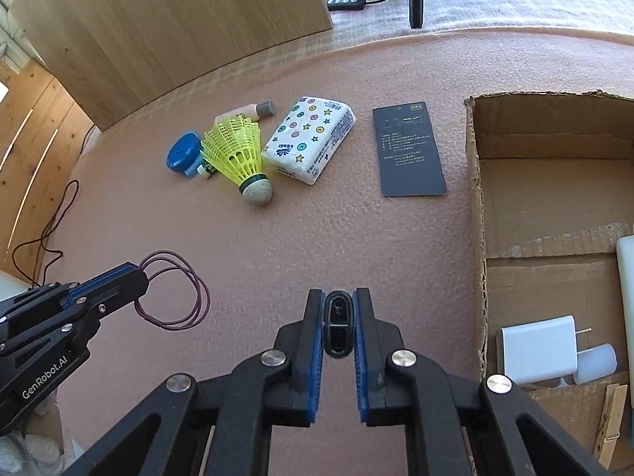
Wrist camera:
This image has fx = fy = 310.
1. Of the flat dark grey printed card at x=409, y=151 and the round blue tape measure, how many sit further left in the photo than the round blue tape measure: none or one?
none
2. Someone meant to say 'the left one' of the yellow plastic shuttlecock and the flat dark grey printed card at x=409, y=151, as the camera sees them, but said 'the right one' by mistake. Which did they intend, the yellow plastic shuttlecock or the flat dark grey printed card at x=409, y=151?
the yellow plastic shuttlecock
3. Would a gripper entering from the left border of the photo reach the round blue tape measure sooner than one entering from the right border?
yes
